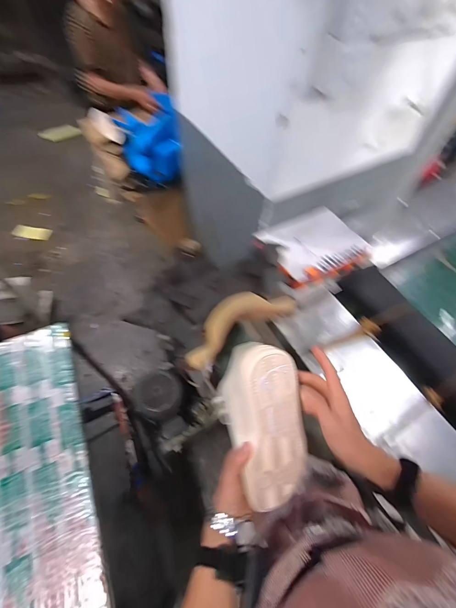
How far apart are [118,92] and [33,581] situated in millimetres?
1977

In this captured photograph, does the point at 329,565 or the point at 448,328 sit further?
the point at 448,328

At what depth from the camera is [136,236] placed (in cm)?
201.8

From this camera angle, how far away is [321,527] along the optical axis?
438 mm

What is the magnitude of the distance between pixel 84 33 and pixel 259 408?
2051mm

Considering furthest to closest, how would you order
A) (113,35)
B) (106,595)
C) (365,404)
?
(113,35)
(365,404)
(106,595)

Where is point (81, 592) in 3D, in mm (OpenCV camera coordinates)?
(-279, 552, 534)

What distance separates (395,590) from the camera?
242mm

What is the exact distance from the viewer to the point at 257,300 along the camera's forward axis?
441mm

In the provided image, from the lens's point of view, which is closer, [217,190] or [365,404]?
[365,404]

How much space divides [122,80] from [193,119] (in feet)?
3.412

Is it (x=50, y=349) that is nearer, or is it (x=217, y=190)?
(x=50, y=349)

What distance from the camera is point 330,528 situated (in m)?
0.445

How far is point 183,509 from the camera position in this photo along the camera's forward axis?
1.080 m

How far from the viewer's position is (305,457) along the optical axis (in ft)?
1.459

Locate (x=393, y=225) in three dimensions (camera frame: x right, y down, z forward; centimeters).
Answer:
(60.9, -29.0, 103.0)

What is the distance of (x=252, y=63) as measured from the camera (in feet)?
2.395

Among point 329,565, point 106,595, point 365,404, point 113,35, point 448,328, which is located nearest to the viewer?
point 329,565

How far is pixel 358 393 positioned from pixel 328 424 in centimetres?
45.7

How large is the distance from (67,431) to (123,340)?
0.986 metres

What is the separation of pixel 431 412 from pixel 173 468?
0.956 meters

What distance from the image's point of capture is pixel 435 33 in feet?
1.909

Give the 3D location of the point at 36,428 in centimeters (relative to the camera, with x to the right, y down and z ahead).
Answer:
(-46.9, 30.6, 68.6)
